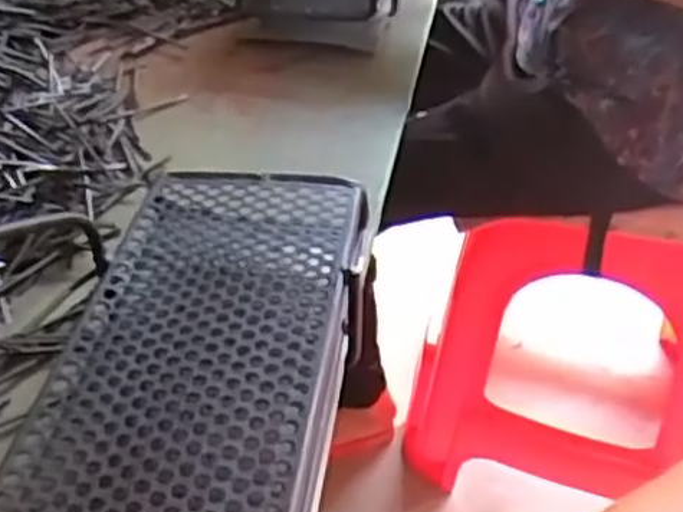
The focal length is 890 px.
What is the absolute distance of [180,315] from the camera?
494mm

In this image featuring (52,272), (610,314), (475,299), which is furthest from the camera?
(610,314)

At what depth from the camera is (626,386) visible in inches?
56.35

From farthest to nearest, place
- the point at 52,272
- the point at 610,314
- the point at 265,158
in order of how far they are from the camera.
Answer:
1. the point at 610,314
2. the point at 265,158
3. the point at 52,272

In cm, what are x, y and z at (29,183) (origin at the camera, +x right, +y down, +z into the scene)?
(-24.1, -5.5, 66.9)

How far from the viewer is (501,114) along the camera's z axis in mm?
933

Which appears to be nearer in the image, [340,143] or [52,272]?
[52,272]

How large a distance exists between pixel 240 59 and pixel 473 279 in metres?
0.38

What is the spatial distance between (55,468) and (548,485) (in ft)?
3.00

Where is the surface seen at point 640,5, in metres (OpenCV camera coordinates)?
(0.280, -0.236, 0.847)

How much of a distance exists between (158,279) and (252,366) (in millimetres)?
96

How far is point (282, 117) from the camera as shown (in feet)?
2.81

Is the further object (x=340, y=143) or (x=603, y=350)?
(x=603, y=350)

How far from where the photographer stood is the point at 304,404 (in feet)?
1.46

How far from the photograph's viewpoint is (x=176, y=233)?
55.4 centimetres

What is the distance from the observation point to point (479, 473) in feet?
4.01

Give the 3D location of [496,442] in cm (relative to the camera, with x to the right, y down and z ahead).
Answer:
(19.2, 23.0, 116.6)

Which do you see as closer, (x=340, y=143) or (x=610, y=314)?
(x=340, y=143)

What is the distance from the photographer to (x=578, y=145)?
91.7cm

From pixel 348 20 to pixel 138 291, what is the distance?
0.48 metres

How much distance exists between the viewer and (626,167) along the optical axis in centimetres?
91.2

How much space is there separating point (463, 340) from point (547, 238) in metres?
0.21
